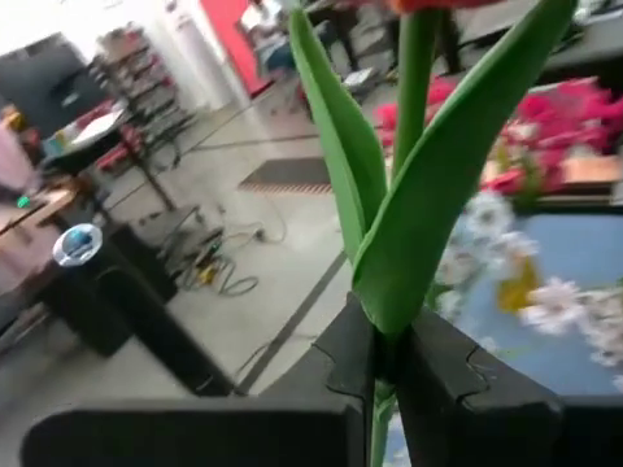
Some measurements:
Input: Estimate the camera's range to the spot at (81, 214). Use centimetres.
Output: The depth is 279.4 cm.
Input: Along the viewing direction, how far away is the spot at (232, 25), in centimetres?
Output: About 519.2 cm.
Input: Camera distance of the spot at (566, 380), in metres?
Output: It's 0.480 m away.
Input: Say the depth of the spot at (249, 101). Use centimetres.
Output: Maybe 601.7 cm.
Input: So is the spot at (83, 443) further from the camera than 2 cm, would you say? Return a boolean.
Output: True
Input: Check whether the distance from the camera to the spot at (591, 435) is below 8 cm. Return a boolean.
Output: True
